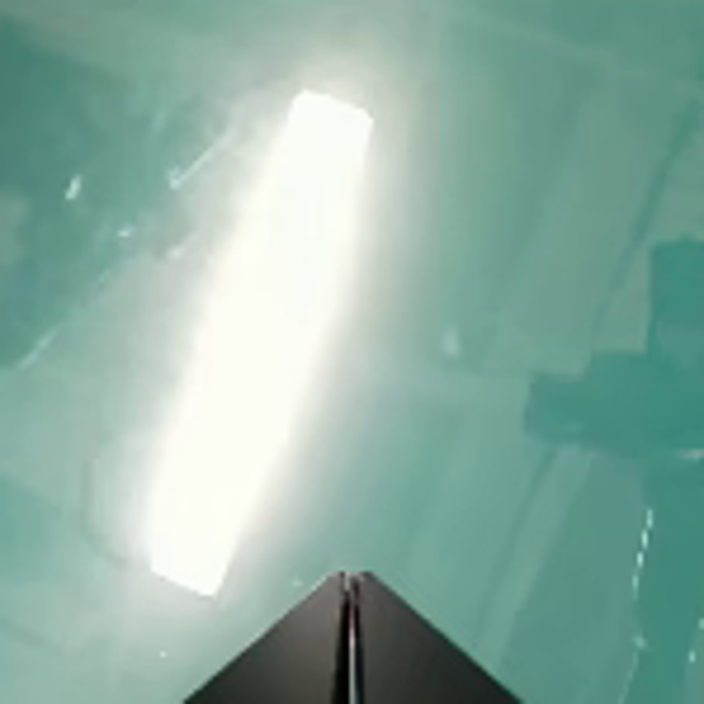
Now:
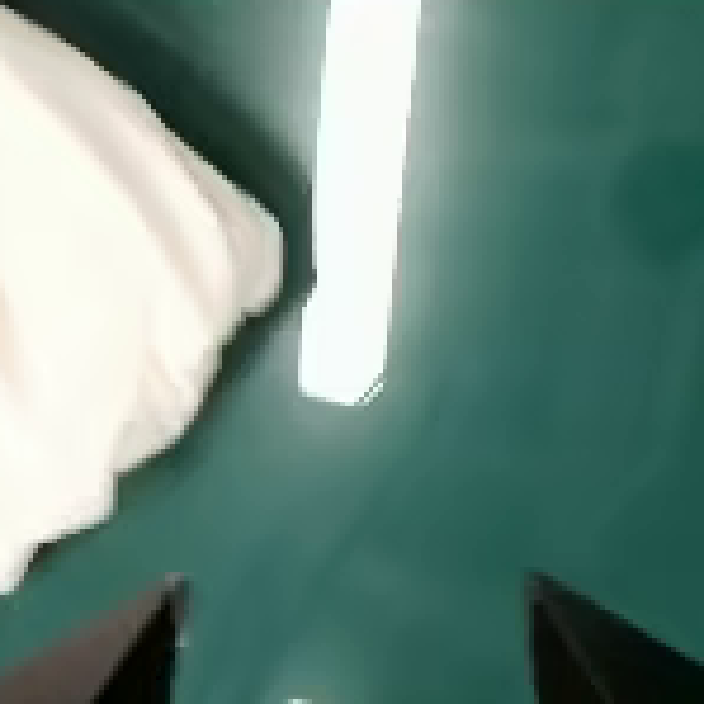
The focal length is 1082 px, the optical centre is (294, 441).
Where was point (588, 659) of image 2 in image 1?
on the gripper
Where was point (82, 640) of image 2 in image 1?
on the gripper
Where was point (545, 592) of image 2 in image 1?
on the gripper
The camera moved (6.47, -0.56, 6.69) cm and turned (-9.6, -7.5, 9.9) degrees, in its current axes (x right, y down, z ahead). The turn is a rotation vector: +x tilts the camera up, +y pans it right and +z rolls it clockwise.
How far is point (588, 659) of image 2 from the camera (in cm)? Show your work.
Same point in image 1: it moves with the camera, so can't triangulate
Depth ~ 13.3 cm
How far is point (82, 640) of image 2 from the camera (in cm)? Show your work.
Same point in image 1: it moves with the camera, so can't triangulate
Depth ~ 14.0 cm
